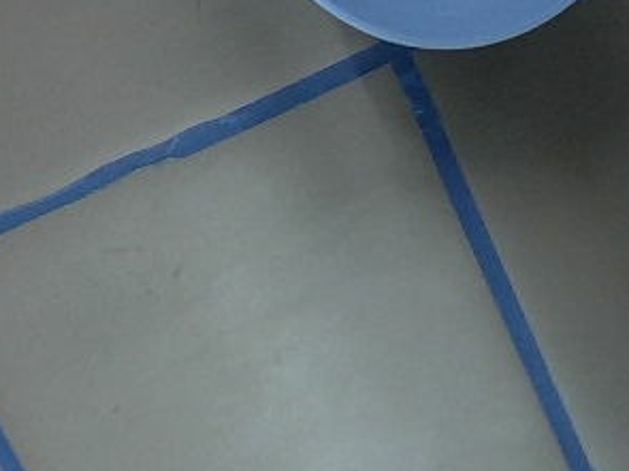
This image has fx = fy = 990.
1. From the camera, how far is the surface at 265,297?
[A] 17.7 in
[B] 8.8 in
[A]
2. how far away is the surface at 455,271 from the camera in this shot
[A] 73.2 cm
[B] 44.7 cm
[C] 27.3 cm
[B]
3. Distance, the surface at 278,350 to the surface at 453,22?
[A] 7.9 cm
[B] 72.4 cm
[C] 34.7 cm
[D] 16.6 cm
[D]
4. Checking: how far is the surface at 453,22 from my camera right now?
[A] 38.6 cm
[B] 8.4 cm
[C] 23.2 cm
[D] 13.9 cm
[A]
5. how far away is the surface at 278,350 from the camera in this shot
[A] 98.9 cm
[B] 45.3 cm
[B]
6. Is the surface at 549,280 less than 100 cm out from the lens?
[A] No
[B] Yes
[B]
